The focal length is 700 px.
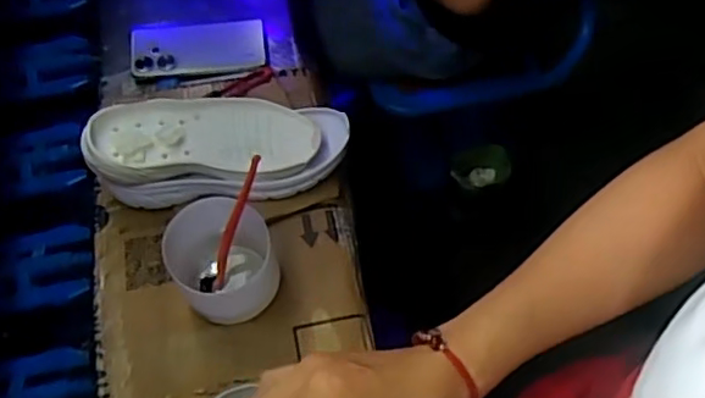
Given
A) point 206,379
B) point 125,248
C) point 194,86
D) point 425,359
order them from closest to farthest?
point 425,359, point 206,379, point 125,248, point 194,86

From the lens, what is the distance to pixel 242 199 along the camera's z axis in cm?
63.7

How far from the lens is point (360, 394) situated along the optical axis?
13.30 inches

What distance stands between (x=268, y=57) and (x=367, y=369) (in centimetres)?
57.2

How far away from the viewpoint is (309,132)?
2.407 feet

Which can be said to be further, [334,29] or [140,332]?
[334,29]

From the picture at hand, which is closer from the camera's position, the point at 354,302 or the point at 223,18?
the point at 354,302

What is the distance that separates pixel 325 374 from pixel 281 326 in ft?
1.089

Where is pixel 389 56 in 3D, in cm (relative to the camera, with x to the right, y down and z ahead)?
(5.7, -21.6, 105.7)

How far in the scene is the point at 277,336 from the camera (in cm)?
66.1

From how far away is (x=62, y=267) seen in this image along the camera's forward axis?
74.2 centimetres

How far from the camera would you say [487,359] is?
1.209 feet

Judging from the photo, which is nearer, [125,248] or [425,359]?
[425,359]

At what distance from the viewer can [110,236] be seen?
723 millimetres

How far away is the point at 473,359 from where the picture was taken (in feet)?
1.210

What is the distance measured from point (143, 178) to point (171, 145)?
45 mm

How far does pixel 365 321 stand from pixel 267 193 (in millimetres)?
165

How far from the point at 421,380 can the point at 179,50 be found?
24.31 inches

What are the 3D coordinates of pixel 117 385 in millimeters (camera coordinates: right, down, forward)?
(-217, 172, 644)

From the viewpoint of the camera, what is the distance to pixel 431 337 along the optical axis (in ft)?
1.235

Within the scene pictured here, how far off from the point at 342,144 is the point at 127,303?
0.876 feet

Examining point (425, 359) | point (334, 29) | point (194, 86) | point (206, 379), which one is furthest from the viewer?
point (334, 29)

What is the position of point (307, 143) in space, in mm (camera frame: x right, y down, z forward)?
(-47, -58, 728)
